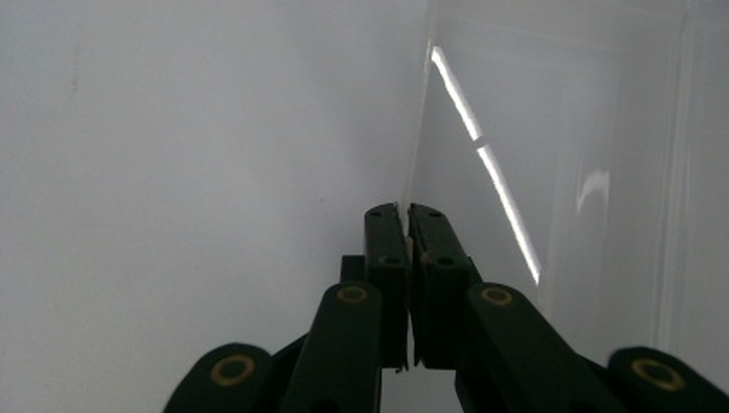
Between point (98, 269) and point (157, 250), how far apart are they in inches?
0.72

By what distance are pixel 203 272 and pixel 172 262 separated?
10 mm

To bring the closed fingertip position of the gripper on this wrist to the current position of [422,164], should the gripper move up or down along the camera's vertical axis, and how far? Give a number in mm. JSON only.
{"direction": "up", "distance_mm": 18}

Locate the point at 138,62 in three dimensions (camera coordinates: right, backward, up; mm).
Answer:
(-73, -121, 47)

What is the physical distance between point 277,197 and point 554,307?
0.087 metres

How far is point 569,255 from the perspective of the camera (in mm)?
102

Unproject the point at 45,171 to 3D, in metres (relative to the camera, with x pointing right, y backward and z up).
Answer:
(-0.100, -0.116, 0.011)

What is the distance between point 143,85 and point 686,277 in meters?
0.171

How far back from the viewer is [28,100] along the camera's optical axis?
11.7 cm

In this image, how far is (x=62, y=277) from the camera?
0.114 meters

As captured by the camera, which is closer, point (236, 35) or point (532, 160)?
point (532, 160)

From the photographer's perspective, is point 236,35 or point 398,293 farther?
point 236,35

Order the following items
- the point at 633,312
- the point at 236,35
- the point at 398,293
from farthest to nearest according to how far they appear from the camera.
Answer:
the point at 236,35, the point at 633,312, the point at 398,293

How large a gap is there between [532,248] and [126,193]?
0.123 m

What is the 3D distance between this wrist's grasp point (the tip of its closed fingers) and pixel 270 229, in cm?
3.9

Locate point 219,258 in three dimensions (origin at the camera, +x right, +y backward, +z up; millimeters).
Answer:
(-46, -118, -17)

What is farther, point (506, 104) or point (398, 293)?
point (506, 104)

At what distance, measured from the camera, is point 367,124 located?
0.409 feet

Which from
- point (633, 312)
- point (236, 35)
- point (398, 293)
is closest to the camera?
point (398, 293)

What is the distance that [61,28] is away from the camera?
4.73 inches

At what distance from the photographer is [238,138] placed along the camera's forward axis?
0.398ft

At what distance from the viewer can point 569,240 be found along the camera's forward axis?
4.04 inches

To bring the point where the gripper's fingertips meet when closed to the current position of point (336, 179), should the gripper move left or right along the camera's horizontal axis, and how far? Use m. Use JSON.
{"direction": "left", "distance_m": 0.018}

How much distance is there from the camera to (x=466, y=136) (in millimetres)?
103

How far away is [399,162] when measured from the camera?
10.6 cm

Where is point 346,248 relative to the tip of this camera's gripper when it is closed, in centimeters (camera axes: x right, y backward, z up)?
(-1.4, -0.8, -0.7)

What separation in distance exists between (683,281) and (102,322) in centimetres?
16.8
